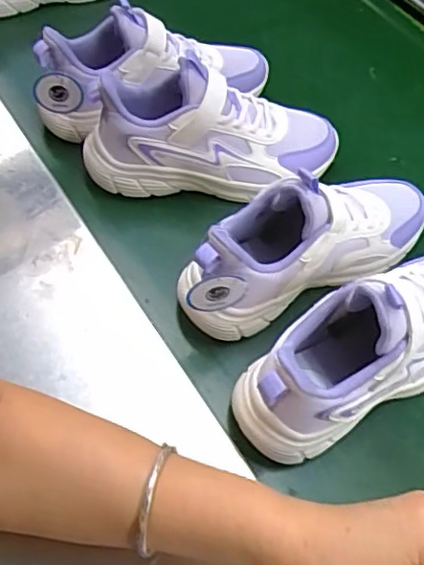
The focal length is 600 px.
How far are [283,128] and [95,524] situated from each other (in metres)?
0.402

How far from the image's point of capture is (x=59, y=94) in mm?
589

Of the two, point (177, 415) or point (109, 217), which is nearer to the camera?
point (177, 415)

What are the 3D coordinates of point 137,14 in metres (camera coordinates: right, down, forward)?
(-0.074, -0.266, 0.573)

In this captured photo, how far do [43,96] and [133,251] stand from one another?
0.598 ft

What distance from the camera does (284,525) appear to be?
12.77 inches

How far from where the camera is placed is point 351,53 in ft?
2.495

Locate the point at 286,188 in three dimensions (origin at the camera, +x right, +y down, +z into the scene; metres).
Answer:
(0.059, -0.075, 0.470)

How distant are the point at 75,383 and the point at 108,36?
1.157 feet

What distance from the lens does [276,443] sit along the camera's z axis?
45.6cm

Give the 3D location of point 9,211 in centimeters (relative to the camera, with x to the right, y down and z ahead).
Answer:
(-18.9, -6.7, 55.1)

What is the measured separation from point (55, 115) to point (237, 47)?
226mm

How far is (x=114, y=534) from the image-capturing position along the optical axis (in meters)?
0.358

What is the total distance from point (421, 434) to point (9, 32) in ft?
2.173

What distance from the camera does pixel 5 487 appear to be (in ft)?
1.168

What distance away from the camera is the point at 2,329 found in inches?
19.14

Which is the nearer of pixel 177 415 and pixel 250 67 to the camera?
pixel 177 415

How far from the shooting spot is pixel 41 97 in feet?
1.942

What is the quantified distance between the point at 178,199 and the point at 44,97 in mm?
170

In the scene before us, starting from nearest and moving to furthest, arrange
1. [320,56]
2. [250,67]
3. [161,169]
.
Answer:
[161,169] < [250,67] < [320,56]

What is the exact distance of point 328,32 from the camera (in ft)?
2.609

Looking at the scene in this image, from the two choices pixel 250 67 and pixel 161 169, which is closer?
pixel 161 169

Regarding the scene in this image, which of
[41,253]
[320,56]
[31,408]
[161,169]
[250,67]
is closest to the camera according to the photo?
[31,408]
